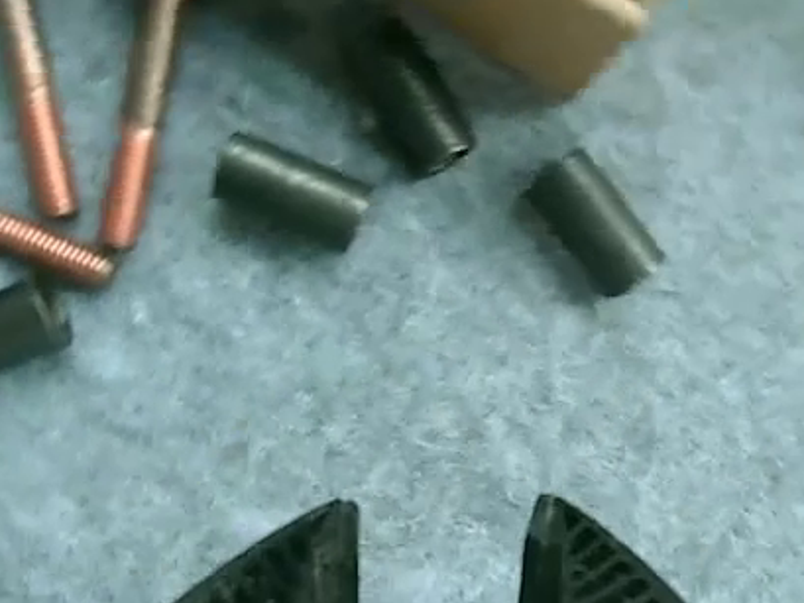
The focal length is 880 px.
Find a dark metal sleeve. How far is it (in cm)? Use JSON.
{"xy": [582, 207], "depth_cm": 21.2}
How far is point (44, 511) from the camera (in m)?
0.211
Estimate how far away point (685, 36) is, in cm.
23.0
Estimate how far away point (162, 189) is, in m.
0.213
